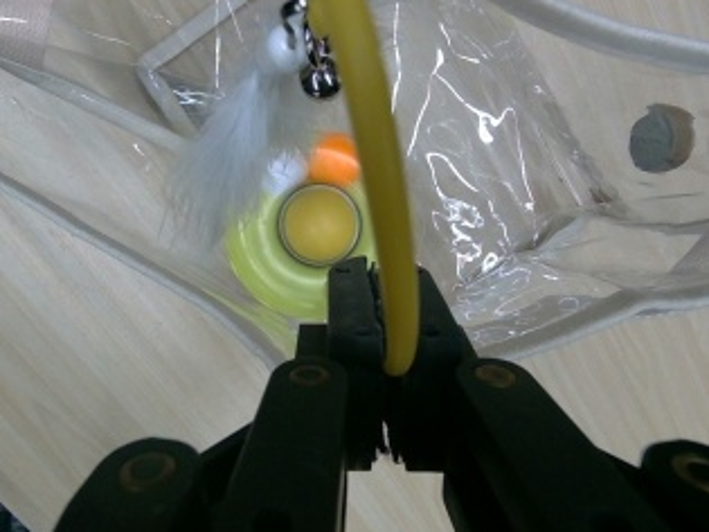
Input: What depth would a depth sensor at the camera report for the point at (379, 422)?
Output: 8 cm.
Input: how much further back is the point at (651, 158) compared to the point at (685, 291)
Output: 21 cm.
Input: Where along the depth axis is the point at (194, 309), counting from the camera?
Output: 32 cm.
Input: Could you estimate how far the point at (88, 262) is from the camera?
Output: 30 cm.
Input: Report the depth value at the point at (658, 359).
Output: 38 cm.
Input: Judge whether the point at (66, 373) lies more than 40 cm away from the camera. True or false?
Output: False.
